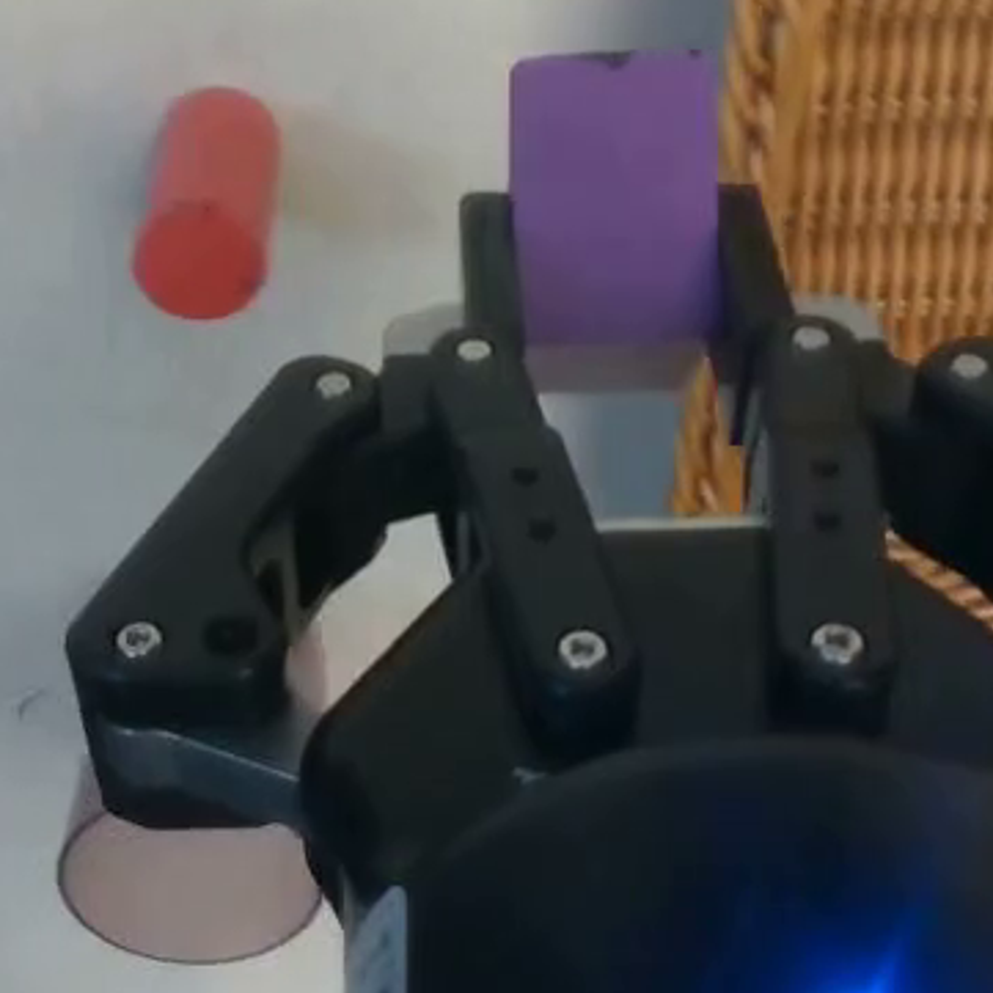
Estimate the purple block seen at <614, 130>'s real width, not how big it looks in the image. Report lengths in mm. 26 mm wide.
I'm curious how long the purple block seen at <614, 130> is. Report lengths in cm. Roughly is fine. It's 4 cm long.
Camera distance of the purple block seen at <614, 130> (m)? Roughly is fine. It's roughly 0.21 m from the lens.
